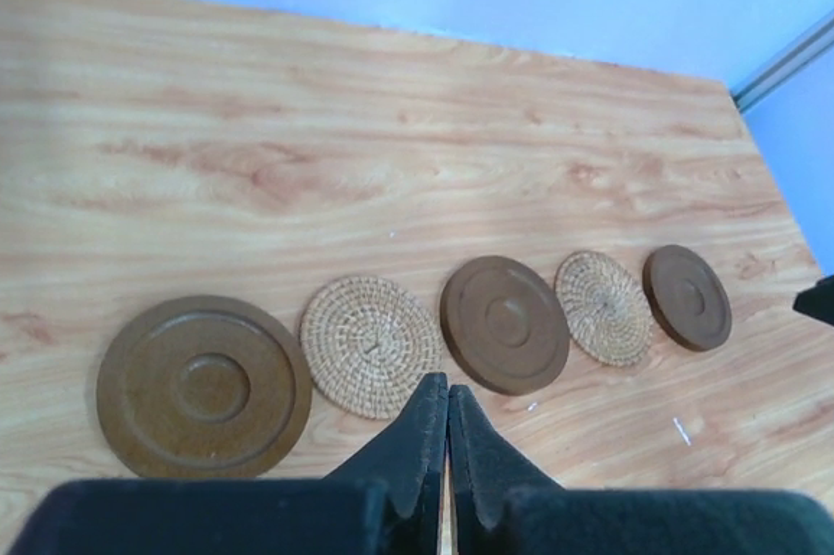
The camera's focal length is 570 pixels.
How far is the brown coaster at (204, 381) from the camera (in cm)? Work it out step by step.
Actual size ≈ 10.8 cm
Edge pixels: (97, 387), (310, 387)
Size in pixels = 310 − 97 = 213 px
Distance from the camera = focal length × actual size / size in pixels = 570 × 10.8 / 213 = 28.9 cm
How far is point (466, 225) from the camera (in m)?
0.45
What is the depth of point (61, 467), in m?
0.27
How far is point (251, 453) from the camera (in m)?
0.30
